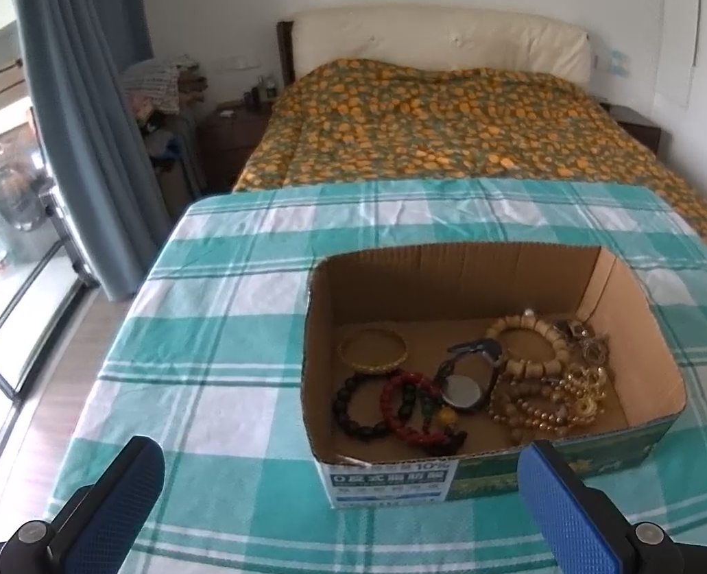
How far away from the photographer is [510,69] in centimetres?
195.4

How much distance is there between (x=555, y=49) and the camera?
73.90 inches

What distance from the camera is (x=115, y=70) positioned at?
1.429m

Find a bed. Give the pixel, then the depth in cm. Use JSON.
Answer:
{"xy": [446, 128], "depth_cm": 168.4}

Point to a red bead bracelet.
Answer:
[411,409]

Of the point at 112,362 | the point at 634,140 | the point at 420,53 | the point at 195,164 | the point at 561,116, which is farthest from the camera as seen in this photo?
the point at 195,164

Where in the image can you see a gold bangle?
(374, 351)

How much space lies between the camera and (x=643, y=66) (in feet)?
6.519

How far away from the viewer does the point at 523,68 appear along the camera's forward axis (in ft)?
6.419

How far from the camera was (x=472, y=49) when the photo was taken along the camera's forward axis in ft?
6.268

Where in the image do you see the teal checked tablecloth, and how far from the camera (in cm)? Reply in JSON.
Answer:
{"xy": [219, 361], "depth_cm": 41.2}

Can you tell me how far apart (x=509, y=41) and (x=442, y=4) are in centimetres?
41.2

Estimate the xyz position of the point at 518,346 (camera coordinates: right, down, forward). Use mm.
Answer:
(164, 57, 396)

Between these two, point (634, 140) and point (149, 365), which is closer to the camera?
point (149, 365)

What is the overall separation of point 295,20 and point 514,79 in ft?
3.849

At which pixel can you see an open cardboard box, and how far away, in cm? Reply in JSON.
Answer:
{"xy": [452, 272], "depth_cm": 39.4}

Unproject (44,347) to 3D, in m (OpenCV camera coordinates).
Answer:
(-1.336, 0.234, 1.466)

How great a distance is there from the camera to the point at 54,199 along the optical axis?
1449 millimetres

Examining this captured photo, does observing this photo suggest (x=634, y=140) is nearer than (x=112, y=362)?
No

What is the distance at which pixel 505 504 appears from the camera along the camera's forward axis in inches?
11.02

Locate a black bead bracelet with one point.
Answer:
[360,406]

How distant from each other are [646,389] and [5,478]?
1772 mm

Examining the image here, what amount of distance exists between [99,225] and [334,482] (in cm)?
167.5
